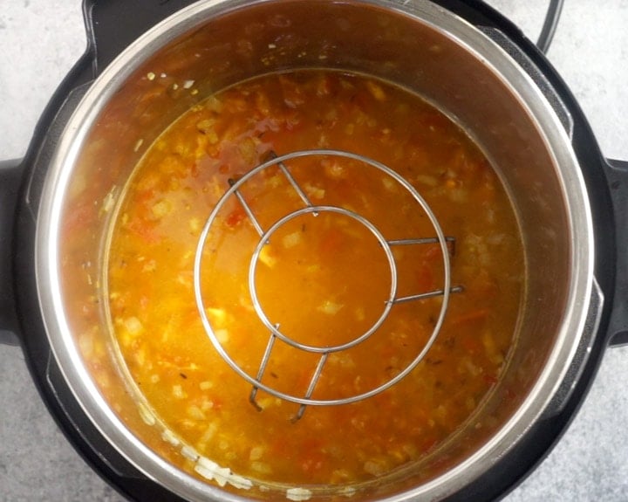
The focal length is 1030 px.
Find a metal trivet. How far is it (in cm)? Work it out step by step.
Location: (275, 327)
Endpoints: (259, 409), (366, 157)
Span in the image = √((366 − 259)² + (409 − 157)²) = 274 px
True span ≈ 13.8 cm
Distance from the camera = focal length × true span ÷ span in the image = 1030 × 13.8 ÷ 274 = 51.9 cm
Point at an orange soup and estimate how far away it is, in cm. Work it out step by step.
Location: (313, 280)
Endpoints: (187, 469), (428, 106)
Span in the image = √((428 − 187)² + (469 − 106)²) = 436 px
True span ≈ 22.7 cm
Distance from the camera = focal length × true span ÷ span in the image = 1030 × 22.7 ÷ 436 = 53.6 cm
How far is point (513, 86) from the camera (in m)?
0.46
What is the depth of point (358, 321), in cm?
53.4
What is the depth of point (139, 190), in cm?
53.6
